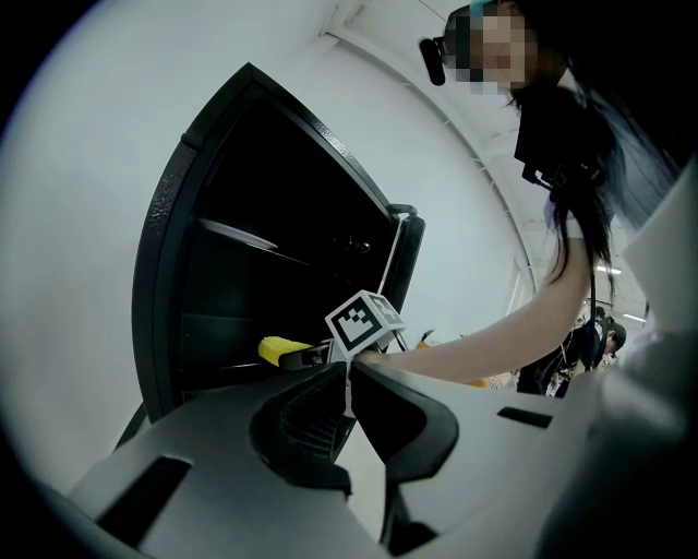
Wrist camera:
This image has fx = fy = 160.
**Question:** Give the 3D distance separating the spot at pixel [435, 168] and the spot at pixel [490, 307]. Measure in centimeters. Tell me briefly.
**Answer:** It's about 207.8 cm.

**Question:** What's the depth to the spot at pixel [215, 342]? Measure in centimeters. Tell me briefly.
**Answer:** Somewhere near 36.8 cm.

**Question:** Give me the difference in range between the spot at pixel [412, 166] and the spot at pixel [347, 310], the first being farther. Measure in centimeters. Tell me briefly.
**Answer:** The gap is 87.7 cm.

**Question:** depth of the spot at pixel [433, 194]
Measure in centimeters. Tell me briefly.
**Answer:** Depth: 121.2 cm.

